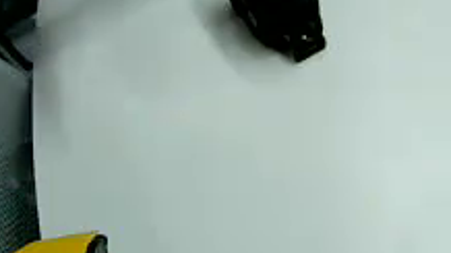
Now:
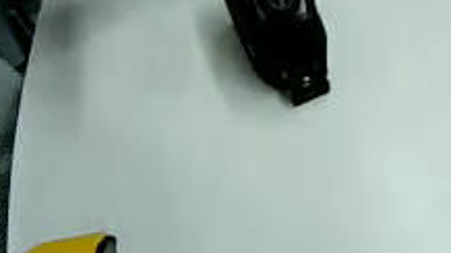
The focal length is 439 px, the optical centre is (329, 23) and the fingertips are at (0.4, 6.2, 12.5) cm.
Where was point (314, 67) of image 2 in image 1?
[311, 26]
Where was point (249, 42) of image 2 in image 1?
[250, 12]
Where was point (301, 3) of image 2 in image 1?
out of view
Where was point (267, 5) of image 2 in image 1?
out of view
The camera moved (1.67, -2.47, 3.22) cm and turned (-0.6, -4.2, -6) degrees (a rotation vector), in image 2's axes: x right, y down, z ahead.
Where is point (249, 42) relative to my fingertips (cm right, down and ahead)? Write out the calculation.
In image 1: (250, 12)
Lens distortion: small
Without the rotation = (250, 12) rotated by (0.6, 4.2, 6) degrees = (285, 1)
Shift in y = 1 - 42 = -41 px
Pixels from centre = 1 - 23 = -22 px
Depth = (focal length * move down - pixels from centre * move ahead) / shift = (439 * (-2.47) - (-22) * 3.22) / (-41) = (-1084.33 - (-70.84)) / (-41) = -1013.49 / (-41) = 24.7 cm
Right of the camera = (x - centre x) * depth / focal length = (249 - 329) * 24.7 / 439 = -4.5 cm
Down from the camera = (y - centre y) * depth / focal length = (42 - 23) * 24.7 / 439 = 1.1 cm
From the fingertips = (right, down, depth) - fingertips = (-4.5, 1.1, 24.7) - (0.4, 6.2, 12.5) = (-4.9, -5.1, 12.2) cm
Is that point where the fingertips would close? no
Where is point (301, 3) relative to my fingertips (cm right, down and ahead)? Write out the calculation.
In image 1: out of view, so can't triangulate
Depth by eye ≈ 23.2 cm
Right of the camera = (x - centre x) * depth / focal length = (301 - 329) * 23.2 / 439 = -1.5 cm
Down from the camera = (y - centre y) * depth / focal length = (3 - 23) * 23.2 / 439 = -1.1 cm
From the fingertips = (right, down, depth) - fingertips = (-1.5, -1.1, 23.2) - (0.4, 6.2, 12.5) = (-1.9, -7.3, 10.7) cm
Is that point where the fingertips would close? no
